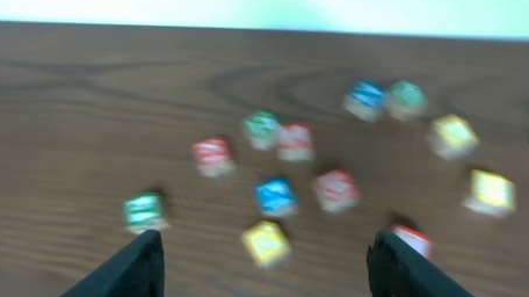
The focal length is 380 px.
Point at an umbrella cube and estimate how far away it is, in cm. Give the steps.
Location: (366, 99)
Edge pixels: (356, 115), (376, 85)
Apparent size = sqrt((376 - 356)**2 + (115 - 85)**2) = 36 px
True size ~ 4.2 cm
Distance from the camera = focal length * true size / apparent size = 380 * 4.2 / 36 = 44.3 cm
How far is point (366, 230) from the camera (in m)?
0.392
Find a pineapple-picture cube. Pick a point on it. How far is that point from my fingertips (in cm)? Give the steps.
Where the fingertips would meet: at (260, 251), depth ~ 9.5 cm
Pineapple-picture cube: at (488, 200), depth ~ 36.9 cm
Ahead = object depth - fingertip depth = 36.9 - 9.5 = 27.4 cm
Right of the fingertips ~ 22.3 cm
Down from the fingertips ~ 4.7 cm
Distance = sqrt(ahead**2 + right**2 + down**2) = sqrt(27.4**2 + 22.3**2 + 4.7**2) = 35.6 cm
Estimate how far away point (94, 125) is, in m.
0.478
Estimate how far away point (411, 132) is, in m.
0.443
